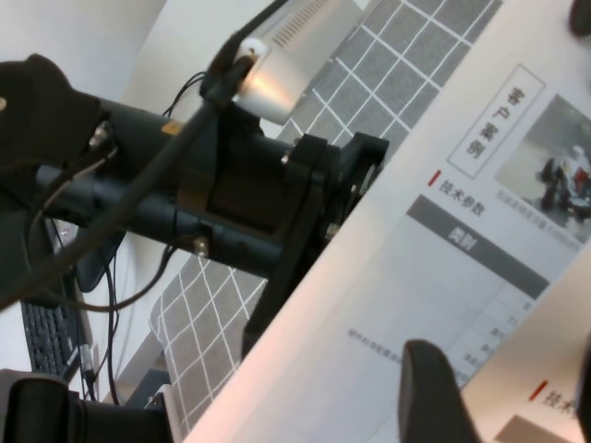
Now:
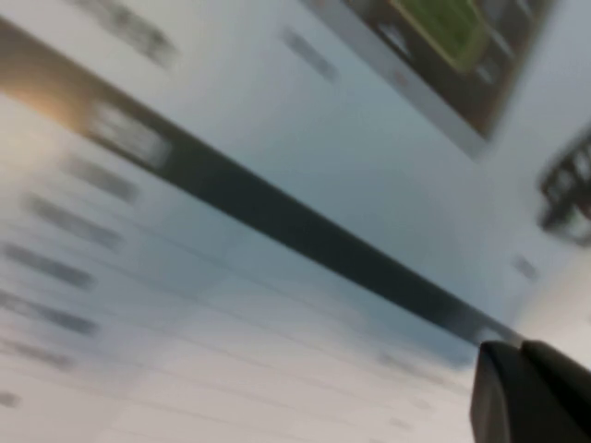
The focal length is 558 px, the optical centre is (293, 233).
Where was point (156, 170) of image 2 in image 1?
moved
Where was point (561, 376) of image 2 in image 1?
on the gripper
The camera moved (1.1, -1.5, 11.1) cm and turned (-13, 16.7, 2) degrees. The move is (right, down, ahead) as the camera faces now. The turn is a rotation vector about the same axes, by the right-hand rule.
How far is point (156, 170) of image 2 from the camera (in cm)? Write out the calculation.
In image 1: it moved, so can't triangulate
Estimated depth ~ 11.0 cm
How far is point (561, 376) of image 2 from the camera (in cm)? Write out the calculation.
In image 1: it moves with the camera, so can't triangulate
Estimated depth ~ 9.8 cm
